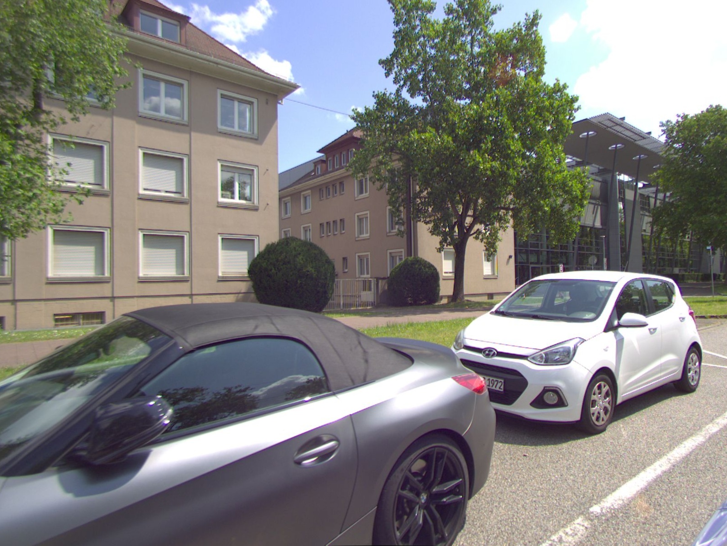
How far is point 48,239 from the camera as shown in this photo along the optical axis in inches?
737

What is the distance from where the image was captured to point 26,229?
14866 millimetres

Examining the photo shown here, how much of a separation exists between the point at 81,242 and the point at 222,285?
20.2 ft

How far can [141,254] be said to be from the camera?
2078 cm

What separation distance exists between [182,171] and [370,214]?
14527mm

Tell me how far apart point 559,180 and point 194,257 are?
17.7m

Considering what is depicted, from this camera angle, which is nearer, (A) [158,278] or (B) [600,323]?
(B) [600,323]

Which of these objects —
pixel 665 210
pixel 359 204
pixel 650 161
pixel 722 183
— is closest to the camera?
pixel 359 204

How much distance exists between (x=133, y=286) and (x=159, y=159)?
5.82m

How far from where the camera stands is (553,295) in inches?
241

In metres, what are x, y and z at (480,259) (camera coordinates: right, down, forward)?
(8.72, -0.98, 33.31)

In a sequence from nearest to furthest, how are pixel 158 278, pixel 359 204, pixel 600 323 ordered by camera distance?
pixel 600 323 < pixel 158 278 < pixel 359 204

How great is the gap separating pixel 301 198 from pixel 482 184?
24.8 metres

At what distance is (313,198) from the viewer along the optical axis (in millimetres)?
39566

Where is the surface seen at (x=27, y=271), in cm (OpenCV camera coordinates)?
(-1310, -6, 1824)

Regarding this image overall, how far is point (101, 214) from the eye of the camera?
19.9 meters

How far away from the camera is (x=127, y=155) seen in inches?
806

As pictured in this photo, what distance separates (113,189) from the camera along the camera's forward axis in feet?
66.0

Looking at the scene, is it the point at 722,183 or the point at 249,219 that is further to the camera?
the point at 722,183

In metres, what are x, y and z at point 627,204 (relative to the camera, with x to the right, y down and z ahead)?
(43.36, -10.75, 71.96)

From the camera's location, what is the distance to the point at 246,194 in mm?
28005

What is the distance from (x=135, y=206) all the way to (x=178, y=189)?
220 centimetres

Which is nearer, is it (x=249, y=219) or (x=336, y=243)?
(x=249, y=219)
